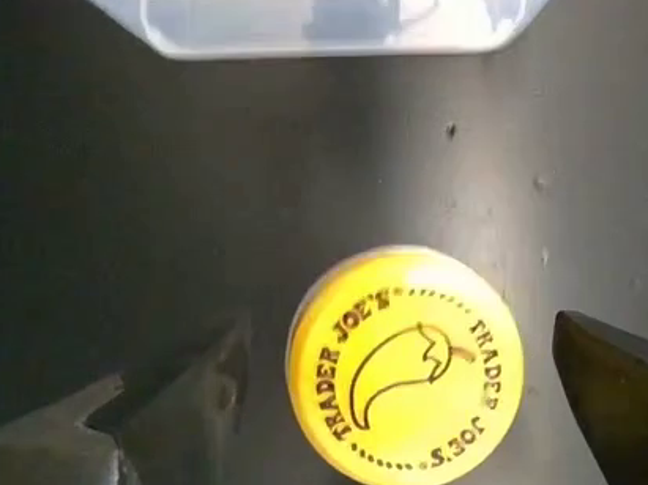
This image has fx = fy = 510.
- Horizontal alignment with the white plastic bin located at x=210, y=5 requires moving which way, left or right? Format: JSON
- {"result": "left"}
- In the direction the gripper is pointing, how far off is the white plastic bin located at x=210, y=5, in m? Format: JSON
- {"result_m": 0.090}
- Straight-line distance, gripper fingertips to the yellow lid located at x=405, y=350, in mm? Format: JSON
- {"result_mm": 6}
